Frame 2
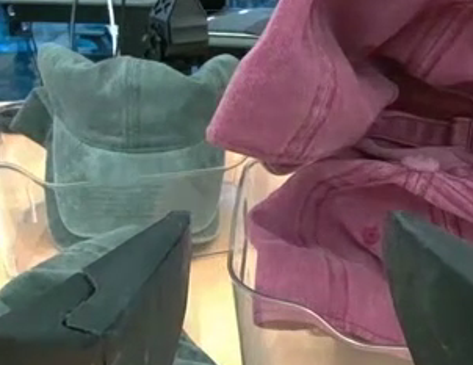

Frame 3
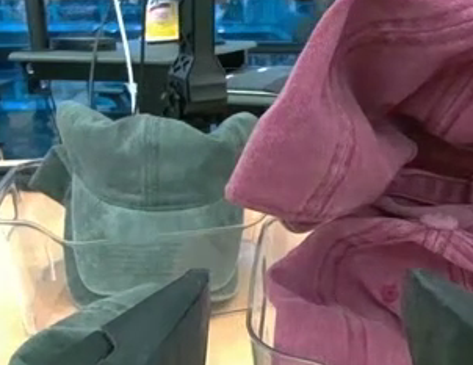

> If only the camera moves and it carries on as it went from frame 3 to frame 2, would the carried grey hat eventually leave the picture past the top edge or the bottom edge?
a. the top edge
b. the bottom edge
a
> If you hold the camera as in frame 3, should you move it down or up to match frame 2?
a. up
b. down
b
